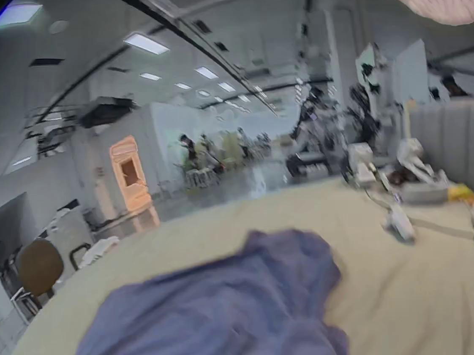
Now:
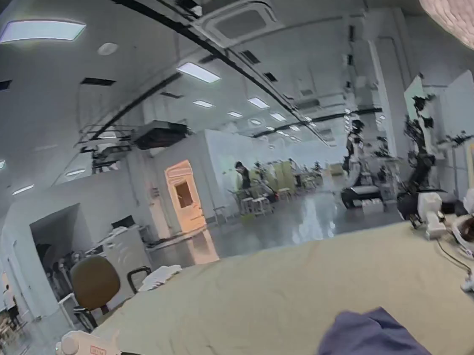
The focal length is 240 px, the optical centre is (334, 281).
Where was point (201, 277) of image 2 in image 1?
[136, 244]
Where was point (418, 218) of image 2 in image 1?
[348, 170]
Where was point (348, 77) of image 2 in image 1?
[301, 46]
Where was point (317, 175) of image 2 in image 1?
[265, 146]
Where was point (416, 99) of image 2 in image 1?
[364, 66]
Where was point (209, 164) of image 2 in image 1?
[154, 138]
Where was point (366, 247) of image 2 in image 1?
[295, 199]
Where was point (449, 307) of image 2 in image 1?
[366, 244]
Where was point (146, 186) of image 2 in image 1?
[91, 166]
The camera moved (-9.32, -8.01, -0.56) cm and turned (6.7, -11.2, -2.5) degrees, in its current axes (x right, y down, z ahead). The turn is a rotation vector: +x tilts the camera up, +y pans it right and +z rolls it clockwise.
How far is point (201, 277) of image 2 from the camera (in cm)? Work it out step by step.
Match in image 1: (136, 244)
Lens distortion: too large to triangulate
Depth ≈ 103.8 cm
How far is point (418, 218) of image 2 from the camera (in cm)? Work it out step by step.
Match in image 1: (348, 170)
Lens distortion: too large to triangulate
Depth ≈ 104.8 cm
